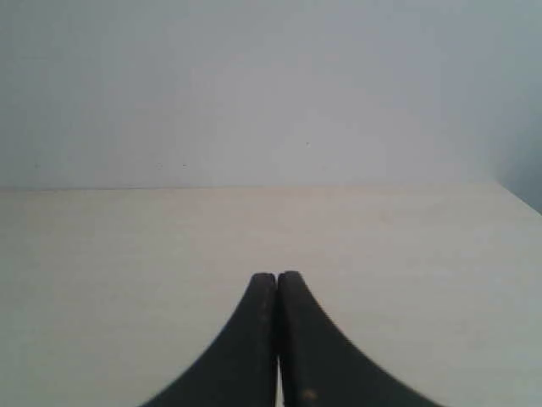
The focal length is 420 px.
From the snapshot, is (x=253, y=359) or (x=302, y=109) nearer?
(x=253, y=359)

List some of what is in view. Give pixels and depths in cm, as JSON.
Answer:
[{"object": "wall", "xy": [271, 85], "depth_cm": 64.4}]

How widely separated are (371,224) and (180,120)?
1.104ft

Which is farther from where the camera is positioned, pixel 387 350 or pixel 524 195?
pixel 524 195

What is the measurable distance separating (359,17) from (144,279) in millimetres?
459

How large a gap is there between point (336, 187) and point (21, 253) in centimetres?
47.2

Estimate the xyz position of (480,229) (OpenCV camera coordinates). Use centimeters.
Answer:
(28.8, 5.7, 57.5)

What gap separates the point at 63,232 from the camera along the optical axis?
0.585 metres

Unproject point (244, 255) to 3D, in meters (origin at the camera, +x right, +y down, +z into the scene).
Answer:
(-0.032, 0.086, 0.528)

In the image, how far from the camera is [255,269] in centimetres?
49.9

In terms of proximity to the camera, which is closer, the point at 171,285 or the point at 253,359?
the point at 253,359

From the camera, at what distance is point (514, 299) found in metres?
0.439

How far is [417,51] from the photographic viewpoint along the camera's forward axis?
621 millimetres

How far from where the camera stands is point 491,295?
44.6 centimetres

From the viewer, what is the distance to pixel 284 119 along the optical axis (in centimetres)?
66.8

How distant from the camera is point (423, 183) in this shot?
2.354 ft

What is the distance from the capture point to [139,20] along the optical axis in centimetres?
60.3

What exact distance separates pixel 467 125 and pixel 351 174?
0.194m
